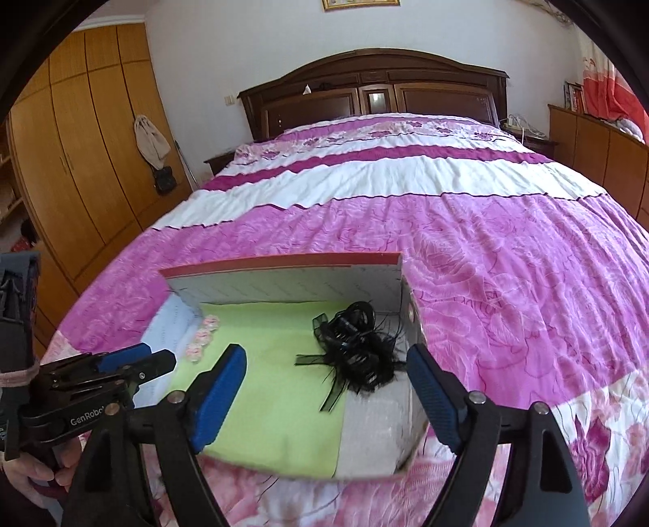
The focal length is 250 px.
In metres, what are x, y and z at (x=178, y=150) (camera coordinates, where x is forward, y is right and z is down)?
(1.886, -1.443, -1.288)

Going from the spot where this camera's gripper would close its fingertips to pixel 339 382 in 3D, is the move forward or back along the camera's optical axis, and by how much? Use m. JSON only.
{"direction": "forward", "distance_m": 0.070}

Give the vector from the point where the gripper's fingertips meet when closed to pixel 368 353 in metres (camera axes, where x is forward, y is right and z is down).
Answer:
(0.054, 0.032, 0.019)

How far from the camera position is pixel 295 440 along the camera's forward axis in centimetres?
16.8

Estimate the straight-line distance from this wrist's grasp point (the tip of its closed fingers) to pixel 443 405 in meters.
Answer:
0.071

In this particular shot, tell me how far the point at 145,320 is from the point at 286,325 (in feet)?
0.805

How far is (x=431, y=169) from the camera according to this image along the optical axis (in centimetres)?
53.6

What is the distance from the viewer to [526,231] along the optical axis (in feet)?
0.943

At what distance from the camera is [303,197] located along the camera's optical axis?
51.7 cm

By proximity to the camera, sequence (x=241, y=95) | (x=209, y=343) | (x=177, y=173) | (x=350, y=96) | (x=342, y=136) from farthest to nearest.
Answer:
(x=177, y=173) > (x=241, y=95) > (x=350, y=96) > (x=342, y=136) > (x=209, y=343)

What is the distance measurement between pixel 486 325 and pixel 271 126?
1912mm

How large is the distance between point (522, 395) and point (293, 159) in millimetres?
1004

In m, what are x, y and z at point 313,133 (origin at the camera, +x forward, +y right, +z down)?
(1.228, -0.066, -0.836)

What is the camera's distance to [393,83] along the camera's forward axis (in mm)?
1271

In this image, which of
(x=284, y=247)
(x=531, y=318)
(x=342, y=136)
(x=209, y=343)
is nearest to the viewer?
(x=531, y=318)

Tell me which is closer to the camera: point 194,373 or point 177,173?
point 194,373

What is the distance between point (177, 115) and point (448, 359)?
263.9 centimetres

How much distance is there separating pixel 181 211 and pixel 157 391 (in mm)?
624

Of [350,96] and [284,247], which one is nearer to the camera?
[284,247]

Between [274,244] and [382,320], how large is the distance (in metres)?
0.220

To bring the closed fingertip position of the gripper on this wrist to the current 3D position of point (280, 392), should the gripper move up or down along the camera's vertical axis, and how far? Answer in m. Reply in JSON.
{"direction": "down", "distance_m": 0.062}

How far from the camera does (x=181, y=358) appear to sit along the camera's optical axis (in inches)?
9.90

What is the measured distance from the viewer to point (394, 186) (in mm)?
487

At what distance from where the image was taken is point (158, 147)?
1.602 m

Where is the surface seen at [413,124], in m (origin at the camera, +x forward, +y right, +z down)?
(1.012, 0.440, -0.790)

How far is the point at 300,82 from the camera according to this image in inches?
54.24

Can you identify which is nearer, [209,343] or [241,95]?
[209,343]
